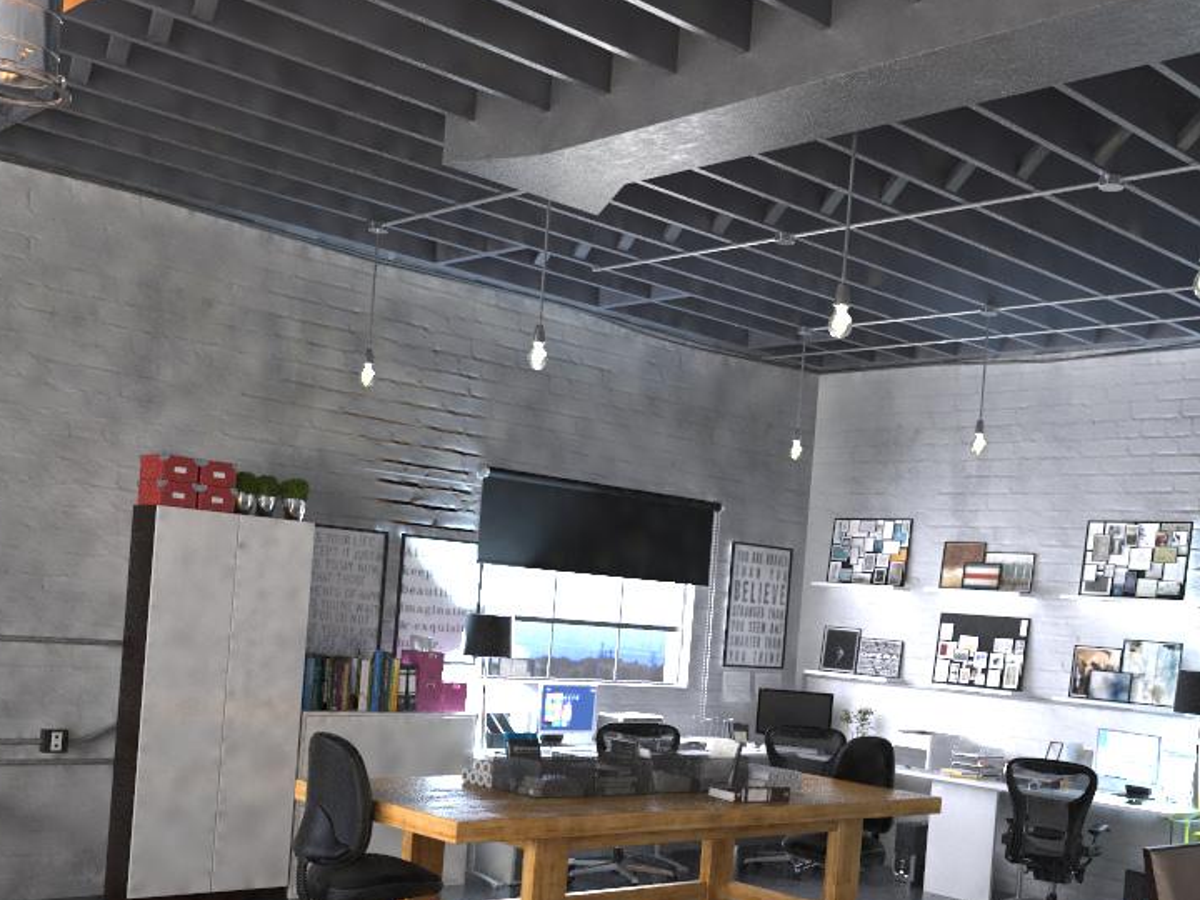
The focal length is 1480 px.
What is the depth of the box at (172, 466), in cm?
755.4
